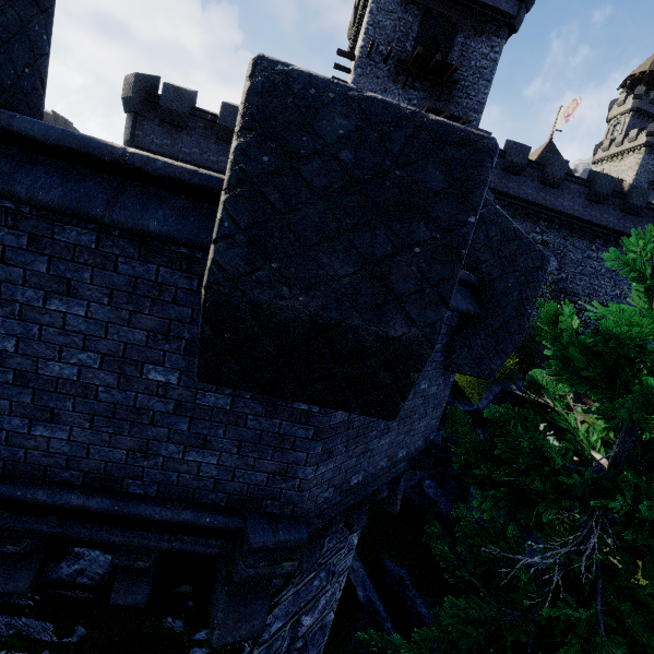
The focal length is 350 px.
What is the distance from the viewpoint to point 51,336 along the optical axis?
2512 mm

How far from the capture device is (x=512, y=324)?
466 cm

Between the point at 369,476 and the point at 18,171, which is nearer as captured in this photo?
the point at 18,171

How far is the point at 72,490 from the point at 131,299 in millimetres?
1552

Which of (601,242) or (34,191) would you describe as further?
(601,242)

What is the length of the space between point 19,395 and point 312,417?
2135mm

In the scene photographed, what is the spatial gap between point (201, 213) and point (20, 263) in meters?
1.26

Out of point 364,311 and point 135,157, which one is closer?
point 364,311

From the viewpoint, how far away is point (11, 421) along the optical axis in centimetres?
259

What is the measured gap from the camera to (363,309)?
1.96m

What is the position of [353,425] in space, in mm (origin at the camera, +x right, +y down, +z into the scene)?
(249, 922, 3243)

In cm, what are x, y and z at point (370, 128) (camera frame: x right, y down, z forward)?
(23, -101, 180)

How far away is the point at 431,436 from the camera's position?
209 inches

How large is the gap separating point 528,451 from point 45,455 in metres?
4.79

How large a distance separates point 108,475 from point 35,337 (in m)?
1.16

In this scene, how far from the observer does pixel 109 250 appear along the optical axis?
2.45m

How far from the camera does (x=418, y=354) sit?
2.08m

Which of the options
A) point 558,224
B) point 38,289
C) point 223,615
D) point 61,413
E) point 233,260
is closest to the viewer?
point 233,260

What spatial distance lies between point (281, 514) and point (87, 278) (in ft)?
7.73

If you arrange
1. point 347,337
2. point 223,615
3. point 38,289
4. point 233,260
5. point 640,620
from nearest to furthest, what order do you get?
point 233,260, point 347,337, point 38,289, point 223,615, point 640,620

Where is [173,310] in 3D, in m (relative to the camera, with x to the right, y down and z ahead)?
(-1.11, -0.12, 2.56)

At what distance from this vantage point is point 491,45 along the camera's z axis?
2476cm

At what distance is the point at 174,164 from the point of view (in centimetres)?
233
